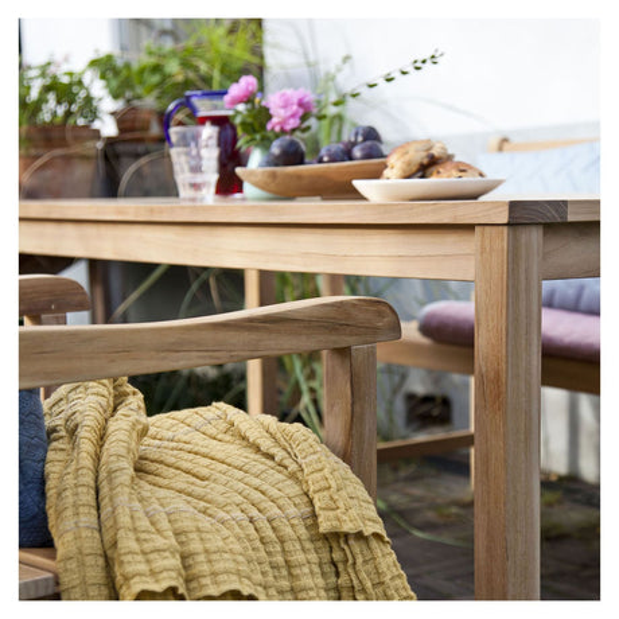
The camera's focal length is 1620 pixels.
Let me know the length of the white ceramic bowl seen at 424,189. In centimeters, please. 23 centimeters
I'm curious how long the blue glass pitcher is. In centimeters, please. 24 centimeters
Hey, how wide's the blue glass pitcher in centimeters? 14 centimeters
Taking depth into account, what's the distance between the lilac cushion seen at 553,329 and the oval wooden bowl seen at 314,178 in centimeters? 66 centimeters
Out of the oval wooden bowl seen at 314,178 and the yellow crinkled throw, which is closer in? the yellow crinkled throw
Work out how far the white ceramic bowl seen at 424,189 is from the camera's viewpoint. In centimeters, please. 253 centimeters
